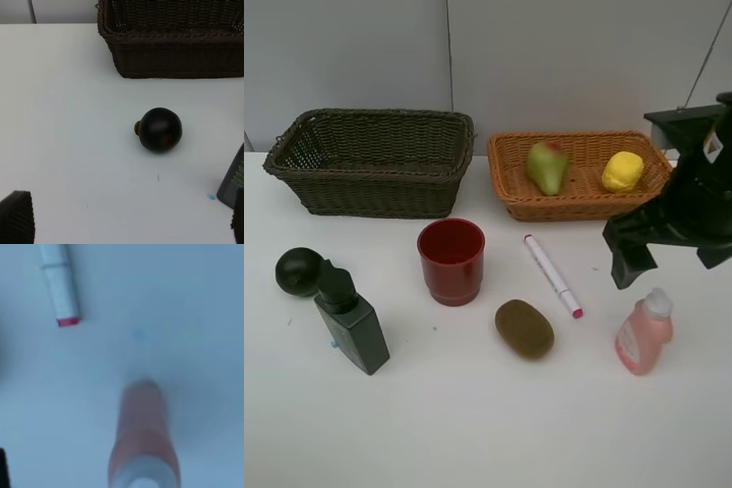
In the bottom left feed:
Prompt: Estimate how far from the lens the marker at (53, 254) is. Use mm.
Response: 255

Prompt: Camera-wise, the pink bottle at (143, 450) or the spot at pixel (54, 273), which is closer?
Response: pink bottle at (143, 450)

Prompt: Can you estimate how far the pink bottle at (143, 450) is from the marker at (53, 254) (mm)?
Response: 130

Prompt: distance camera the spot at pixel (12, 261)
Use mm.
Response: 269

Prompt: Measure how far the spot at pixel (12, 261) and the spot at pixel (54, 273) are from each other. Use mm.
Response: 32

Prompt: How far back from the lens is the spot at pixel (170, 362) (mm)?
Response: 279

